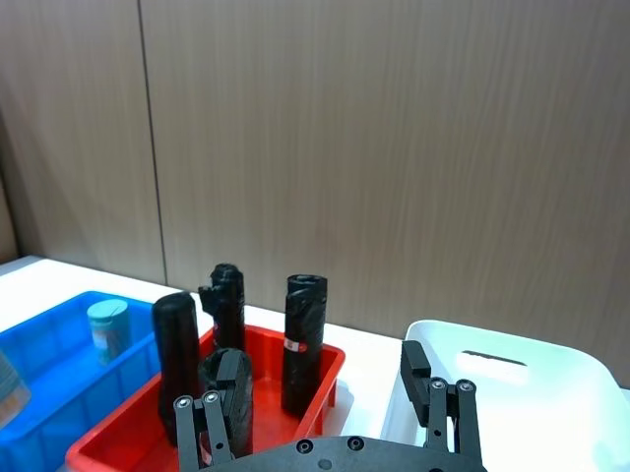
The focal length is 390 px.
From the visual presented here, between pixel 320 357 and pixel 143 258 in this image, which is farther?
pixel 143 258

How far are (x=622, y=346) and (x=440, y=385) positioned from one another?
528 mm

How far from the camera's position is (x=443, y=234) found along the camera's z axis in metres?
0.546

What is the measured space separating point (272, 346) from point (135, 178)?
0.420m

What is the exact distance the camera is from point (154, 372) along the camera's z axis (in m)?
0.491

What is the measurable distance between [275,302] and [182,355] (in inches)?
12.32

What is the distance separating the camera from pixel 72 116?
70.0cm

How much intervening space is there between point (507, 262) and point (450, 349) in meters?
0.164

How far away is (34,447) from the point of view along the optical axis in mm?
345

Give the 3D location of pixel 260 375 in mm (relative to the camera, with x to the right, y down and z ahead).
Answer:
(-70, 183, 511)

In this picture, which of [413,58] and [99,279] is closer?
[413,58]

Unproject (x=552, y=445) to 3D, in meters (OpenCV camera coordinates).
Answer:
(0.259, 0.226, 0.415)

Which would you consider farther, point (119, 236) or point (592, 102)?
point (119, 236)

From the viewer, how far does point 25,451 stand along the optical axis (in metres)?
0.338

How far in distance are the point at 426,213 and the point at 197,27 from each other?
1.441 ft

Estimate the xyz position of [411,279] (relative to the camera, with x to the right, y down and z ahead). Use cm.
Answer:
(14.8, 6.5, 58.3)

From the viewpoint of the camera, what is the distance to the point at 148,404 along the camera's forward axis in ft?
1.280

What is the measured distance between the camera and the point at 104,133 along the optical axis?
69.0cm

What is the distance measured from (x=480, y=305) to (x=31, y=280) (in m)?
0.815

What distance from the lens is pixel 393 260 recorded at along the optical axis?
0.583 meters

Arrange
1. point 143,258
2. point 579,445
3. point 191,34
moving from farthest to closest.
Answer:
point 143,258, point 191,34, point 579,445

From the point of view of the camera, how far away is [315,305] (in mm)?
421

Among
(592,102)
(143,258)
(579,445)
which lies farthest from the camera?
(143,258)
